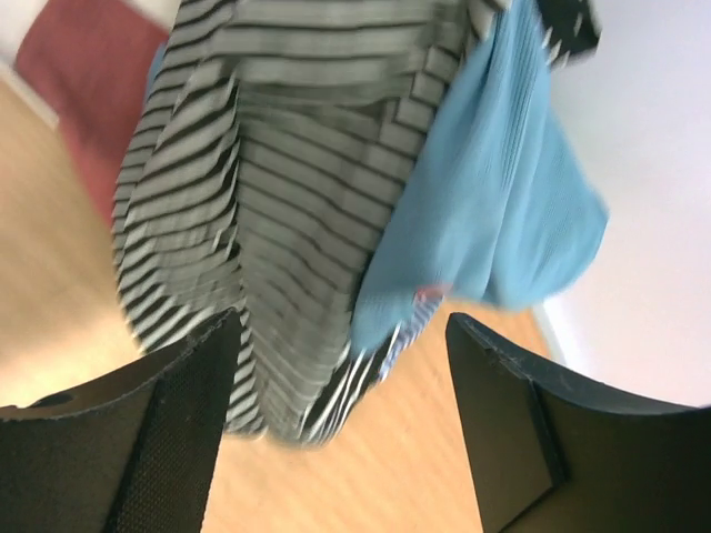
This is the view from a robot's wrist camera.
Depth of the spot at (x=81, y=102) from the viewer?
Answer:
264 mm
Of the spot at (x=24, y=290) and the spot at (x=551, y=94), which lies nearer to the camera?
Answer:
the spot at (x=24, y=290)
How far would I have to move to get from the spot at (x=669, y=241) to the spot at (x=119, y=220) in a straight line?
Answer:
430 mm
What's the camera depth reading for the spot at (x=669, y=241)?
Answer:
379 mm
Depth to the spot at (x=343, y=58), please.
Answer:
161 mm
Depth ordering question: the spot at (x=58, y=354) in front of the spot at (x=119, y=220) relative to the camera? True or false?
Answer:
false
